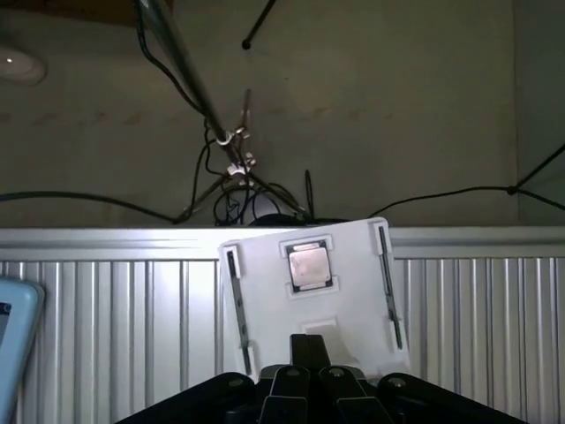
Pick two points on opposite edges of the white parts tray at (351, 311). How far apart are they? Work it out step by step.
Physical size ≈ 18.8 cm
Opposite edges: (226, 320), (393, 295)
Apparent size = √((393 − 226)² + (320 − 295)²) = 169 px
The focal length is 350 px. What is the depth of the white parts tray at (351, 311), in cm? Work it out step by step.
Depth = focal length × physical size / apparent size = 350 × 18.8 / 169 = 38.9 cm
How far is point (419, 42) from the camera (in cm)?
133.4
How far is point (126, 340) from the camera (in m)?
0.390
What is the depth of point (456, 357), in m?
0.410
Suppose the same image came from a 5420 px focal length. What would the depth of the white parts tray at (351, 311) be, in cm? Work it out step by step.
Depth = focal length × physical size / apparent size = 5420 × 18.8 / 169 = 602.9 cm
